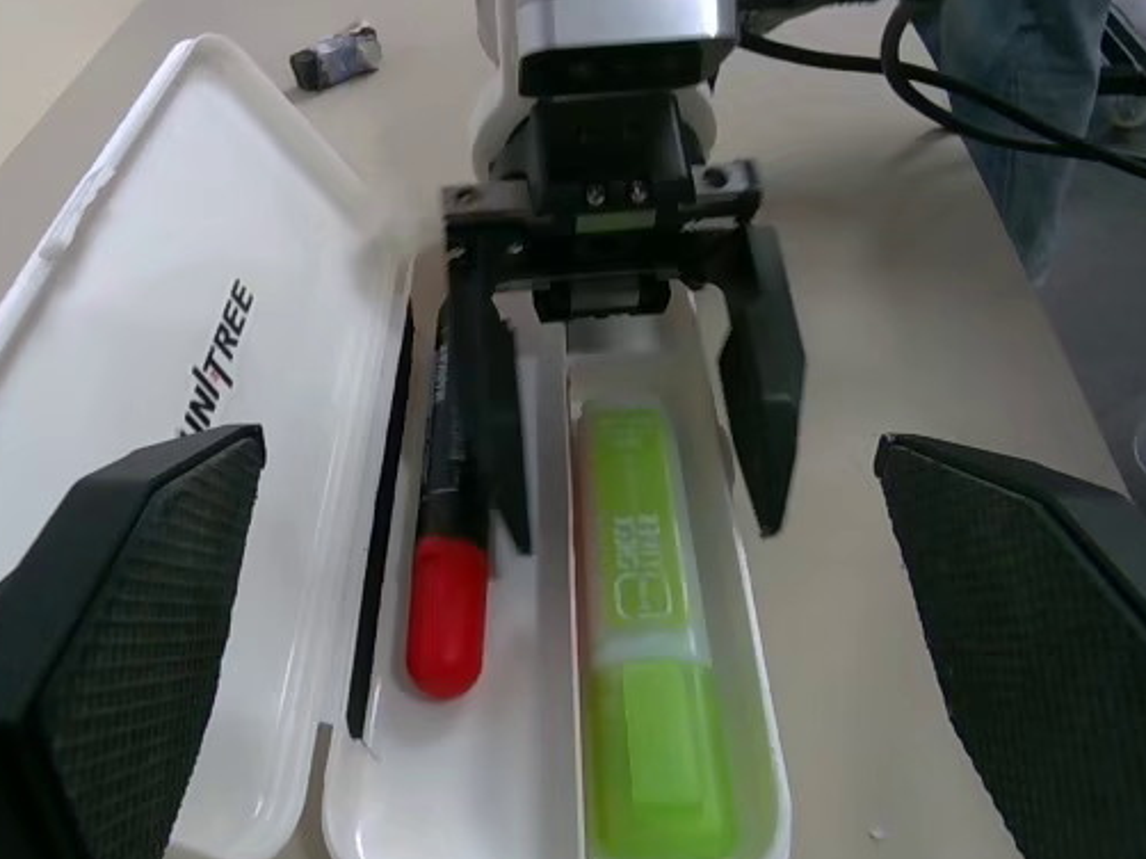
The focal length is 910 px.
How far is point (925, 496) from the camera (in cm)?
9.2
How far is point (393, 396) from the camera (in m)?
0.248
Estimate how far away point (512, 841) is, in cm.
16.9
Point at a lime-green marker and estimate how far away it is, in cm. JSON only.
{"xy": [658, 775], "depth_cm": 17.0}
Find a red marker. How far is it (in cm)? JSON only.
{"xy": [450, 560], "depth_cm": 20.0}
